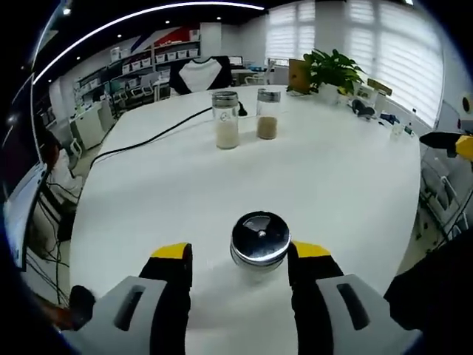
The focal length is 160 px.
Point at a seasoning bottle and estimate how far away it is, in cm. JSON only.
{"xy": [224, 100], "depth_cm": 27.4}
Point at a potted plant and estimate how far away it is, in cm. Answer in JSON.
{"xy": [334, 72], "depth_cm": 61.2}
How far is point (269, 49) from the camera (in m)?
2.935
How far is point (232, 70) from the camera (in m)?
2.578
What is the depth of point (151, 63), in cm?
298.0
